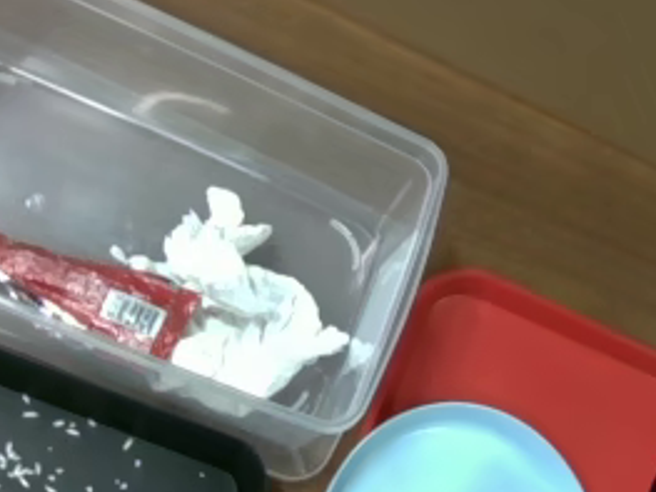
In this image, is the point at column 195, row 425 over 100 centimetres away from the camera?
no
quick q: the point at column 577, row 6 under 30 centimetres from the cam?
no
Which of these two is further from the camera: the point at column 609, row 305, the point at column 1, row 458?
the point at column 609, row 305
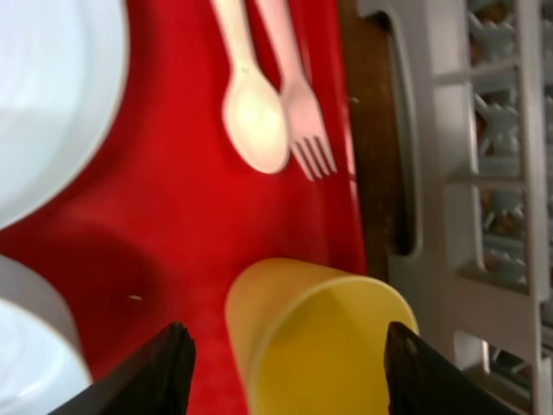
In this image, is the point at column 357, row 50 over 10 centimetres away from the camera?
yes
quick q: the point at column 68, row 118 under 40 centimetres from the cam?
yes
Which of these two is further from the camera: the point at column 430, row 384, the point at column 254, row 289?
the point at column 254, row 289
